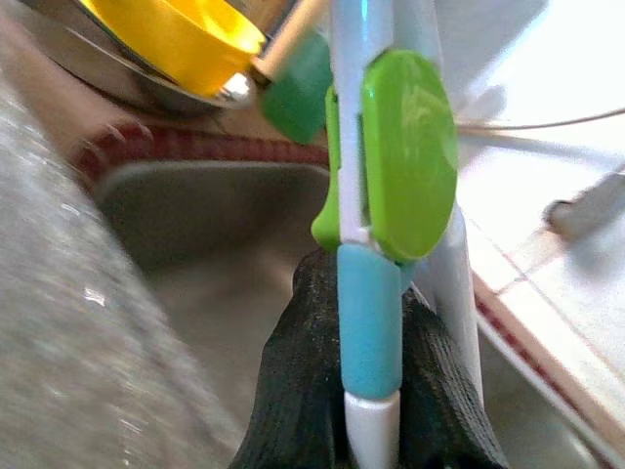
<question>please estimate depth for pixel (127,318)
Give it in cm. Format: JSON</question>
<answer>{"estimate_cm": 10.8}</answer>
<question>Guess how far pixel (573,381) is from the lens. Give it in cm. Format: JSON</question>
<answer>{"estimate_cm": 42.5}</answer>
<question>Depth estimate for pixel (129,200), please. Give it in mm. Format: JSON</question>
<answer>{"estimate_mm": 209}</answer>
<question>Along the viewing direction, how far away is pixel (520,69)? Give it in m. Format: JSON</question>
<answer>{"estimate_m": 0.418}</answer>
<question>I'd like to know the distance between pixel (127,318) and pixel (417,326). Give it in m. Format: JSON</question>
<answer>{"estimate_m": 0.079}</answer>
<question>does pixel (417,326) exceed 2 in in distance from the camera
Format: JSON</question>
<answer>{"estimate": true}</answer>
